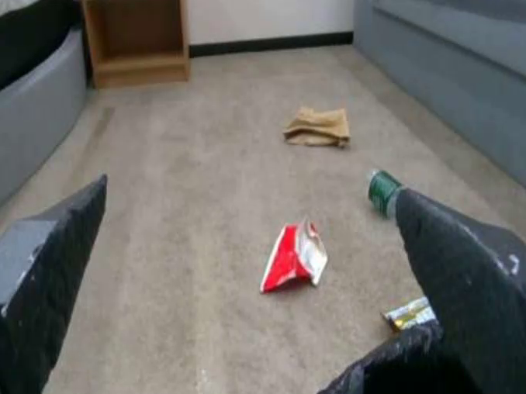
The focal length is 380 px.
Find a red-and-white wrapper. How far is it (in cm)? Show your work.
Pixel: (298, 256)
Edges: (272, 250), (322, 270)
Span in pixels = √((322 − 272)² + (270 − 250)²) = 54 px
Real span ≈ 9.5 cm
Depth = focal length × real span / span in pixels = 380 × 9.5 / 54 = 66.9 cm
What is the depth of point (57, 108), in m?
1.164
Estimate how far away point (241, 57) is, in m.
1.850
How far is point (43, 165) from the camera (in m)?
1.097
